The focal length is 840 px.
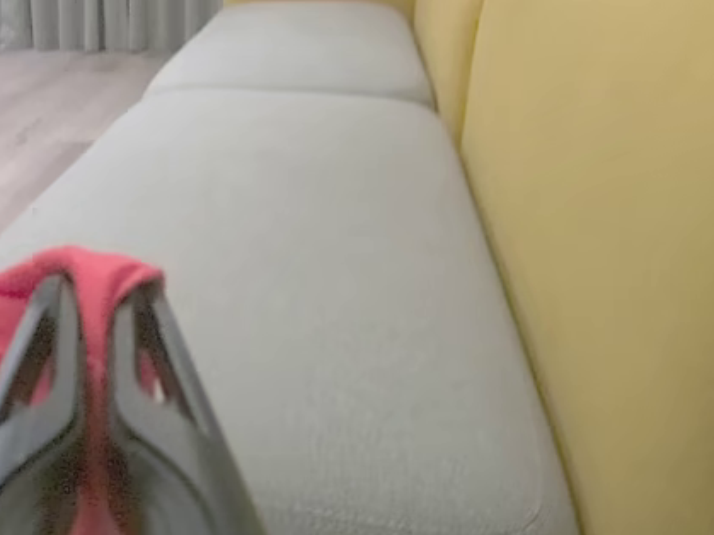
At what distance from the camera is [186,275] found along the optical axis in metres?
0.786

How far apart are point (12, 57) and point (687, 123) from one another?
10.820ft

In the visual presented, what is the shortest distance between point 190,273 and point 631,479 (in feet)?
1.283

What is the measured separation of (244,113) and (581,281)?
72.8 cm

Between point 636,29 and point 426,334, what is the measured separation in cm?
28.8

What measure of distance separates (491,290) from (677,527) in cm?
35.9

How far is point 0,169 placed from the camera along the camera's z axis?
2.079 m

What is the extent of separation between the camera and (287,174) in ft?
3.518

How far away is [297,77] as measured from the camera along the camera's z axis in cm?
163.0

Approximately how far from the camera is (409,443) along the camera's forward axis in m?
0.630

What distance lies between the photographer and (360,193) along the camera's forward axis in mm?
1048

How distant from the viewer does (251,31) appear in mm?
2055

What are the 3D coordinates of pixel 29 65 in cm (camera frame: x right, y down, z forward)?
(-130.4, -83.6, 323.2)

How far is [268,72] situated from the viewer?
5.393ft

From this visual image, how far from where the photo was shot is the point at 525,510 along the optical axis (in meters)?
0.615

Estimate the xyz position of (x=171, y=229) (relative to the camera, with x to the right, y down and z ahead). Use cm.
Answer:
(-19.1, -4.0, 88.0)

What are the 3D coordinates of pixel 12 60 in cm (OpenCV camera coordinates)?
(-140.3, -87.6, 328.2)
